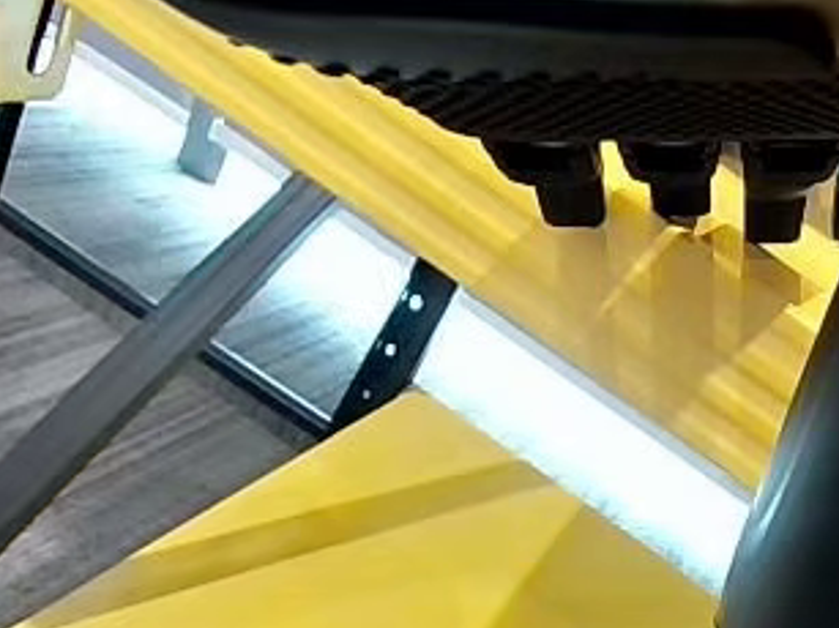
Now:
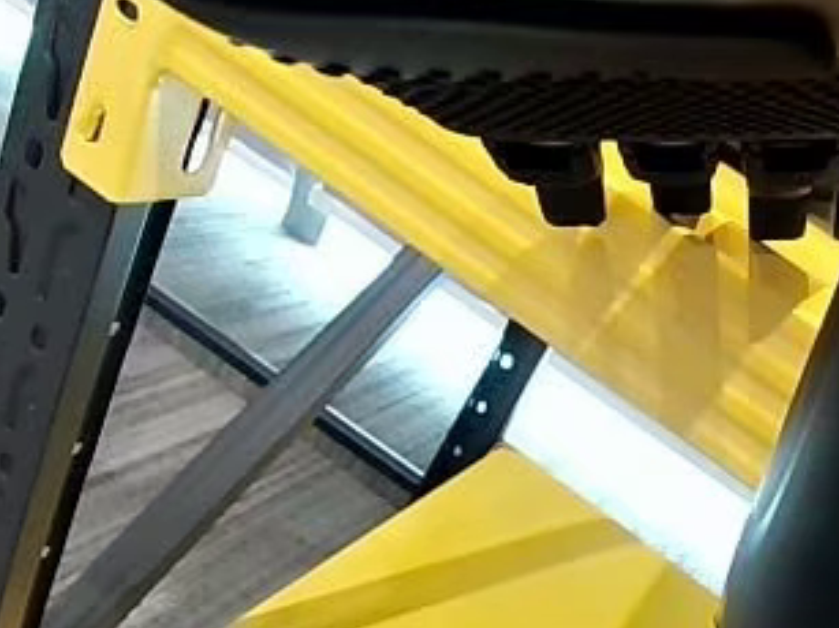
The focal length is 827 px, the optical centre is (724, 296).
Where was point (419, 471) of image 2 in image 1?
[326, 416]
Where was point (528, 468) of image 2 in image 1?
[441, 411]
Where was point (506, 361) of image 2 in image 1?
[415, 302]
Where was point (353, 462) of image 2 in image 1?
[259, 408]
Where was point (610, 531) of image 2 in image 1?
[527, 474]
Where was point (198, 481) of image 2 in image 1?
[75, 415]
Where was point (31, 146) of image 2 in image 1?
out of view
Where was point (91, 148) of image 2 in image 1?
out of view
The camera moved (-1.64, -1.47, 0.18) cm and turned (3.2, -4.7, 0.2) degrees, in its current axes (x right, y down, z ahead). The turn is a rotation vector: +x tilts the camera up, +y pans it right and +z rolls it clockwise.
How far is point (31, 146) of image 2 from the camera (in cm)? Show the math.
In image 1: out of view, so can't triangulate
Depth ≈ 31.3 cm
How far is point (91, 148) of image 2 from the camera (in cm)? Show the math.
In image 1: out of view, so can't triangulate
Depth ≈ 29.4 cm
